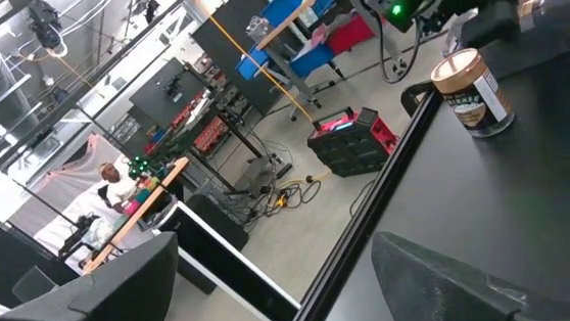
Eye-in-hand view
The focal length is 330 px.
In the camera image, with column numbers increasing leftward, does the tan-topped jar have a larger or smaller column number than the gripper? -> smaller
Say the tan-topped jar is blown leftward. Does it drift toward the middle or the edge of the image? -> the middle
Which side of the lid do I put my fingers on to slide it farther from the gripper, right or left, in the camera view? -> left
